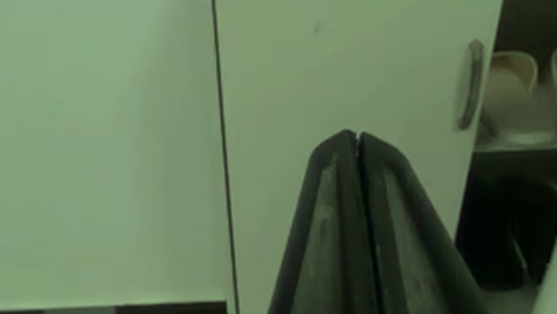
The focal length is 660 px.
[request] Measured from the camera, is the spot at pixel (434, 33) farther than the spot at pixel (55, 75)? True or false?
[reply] false
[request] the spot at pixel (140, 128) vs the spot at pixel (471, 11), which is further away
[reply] the spot at pixel (140, 128)
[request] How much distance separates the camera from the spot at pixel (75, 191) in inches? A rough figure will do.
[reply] 39 inches
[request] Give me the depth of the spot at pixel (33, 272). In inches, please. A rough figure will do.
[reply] 43 inches
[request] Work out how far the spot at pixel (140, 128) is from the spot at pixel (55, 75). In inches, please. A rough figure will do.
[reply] 5 inches
